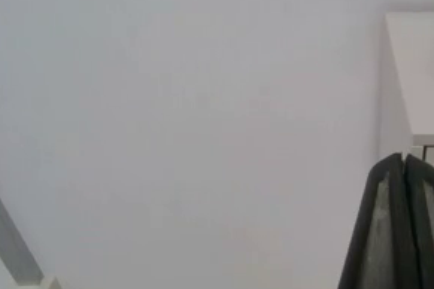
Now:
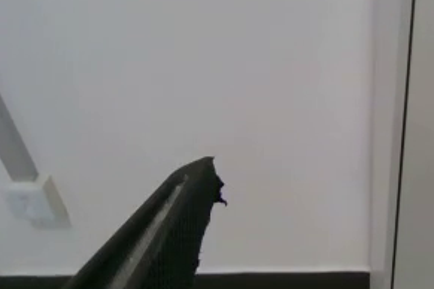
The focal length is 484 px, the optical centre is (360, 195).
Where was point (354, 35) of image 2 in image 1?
[357, 156]
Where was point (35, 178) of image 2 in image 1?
[39, 280]
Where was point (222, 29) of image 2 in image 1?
[226, 152]
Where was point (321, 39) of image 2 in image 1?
[324, 160]
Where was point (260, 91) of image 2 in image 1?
[263, 205]
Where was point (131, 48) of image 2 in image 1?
[135, 170]
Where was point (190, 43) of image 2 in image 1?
[193, 165]
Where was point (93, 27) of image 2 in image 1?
[96, 152]
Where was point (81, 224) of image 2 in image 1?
out of view
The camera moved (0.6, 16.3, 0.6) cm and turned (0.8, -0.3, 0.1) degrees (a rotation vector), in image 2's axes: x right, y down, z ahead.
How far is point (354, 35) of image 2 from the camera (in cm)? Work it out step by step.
Same point in image 1: (357, 156)
Lens distortion: small
Without the rotation = (357, 156) rotated by (-0.8, 0.3, -0.1) degrees = (359, 163)
Shift in y = 163 - 35 = 128 px
Pixels from centre = 163 - 195 = -32 px
Depth = (focal length × move down - pixels from centre × move ahead) / shift = (484 × 16.3 - (-32) × 0.6) / 128 = (7889.2 - (-19.2)) / 128 = 7908.4 / 128 = 61.8 cm
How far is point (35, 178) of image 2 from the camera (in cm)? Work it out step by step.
Same point in image 1: (39, 280)
Lens distortion: small
Without the rotation = (39, 280) rotated by (-0.8, 0.3, -0.1) degrees = (42, 287)
Shift in y = 287 - 178 = 109 px
Pixels from centre = 287 - 195 = 92 px
Depth = (focal length × move down - pixels from centre × move ahead) / shift = (484 × 16.3 - 92 × 0.6) / 109 = (7889.2 - 55.2) / 109 = 7834 / 109 = 71.9 cm
